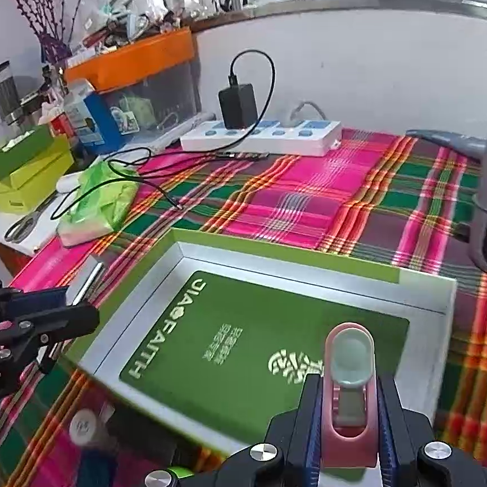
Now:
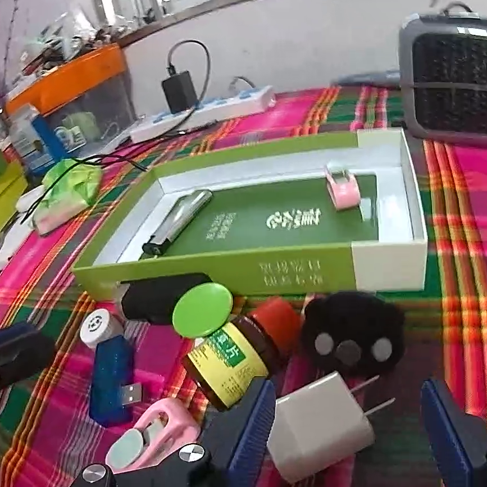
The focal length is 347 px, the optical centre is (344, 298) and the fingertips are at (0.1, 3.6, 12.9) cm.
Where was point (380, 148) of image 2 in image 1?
[423, 293]
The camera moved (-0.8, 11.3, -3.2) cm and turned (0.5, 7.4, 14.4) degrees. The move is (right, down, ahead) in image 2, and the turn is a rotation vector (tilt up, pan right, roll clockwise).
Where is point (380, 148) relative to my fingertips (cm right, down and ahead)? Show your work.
Same point in image 1: (423, 293)
Lens distortion: too large to triangulate
Depth by eye ≈ 26.9 cm
Right of the camera ≈ 3.0 cm
Down from the camera ≈ -12.6 cm
Offset = (right, down, depth) − fingertips = (3.0, -12.6, 26.9) − (0.1, 3.6, 12.9) = (2.9, -16.2, 14.0) cm
Is that point where the fingertips would close? no
